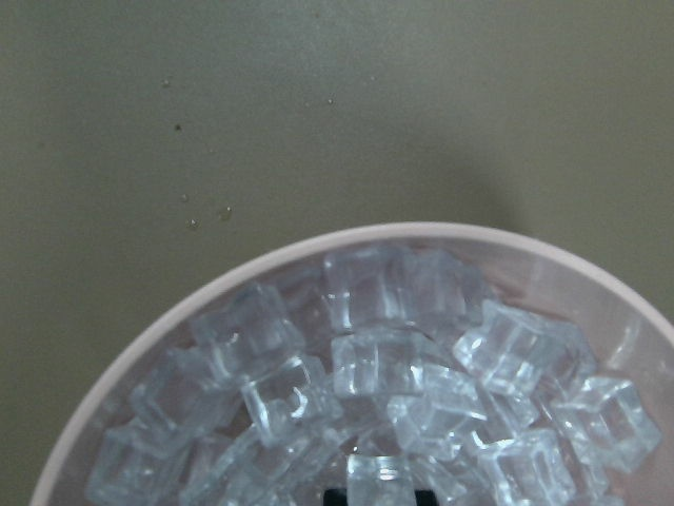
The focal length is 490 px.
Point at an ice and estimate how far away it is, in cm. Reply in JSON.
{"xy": [605, 421], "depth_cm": 16.4}
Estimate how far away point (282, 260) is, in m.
0.127
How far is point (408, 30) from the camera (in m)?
0.211
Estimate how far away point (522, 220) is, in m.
0.227
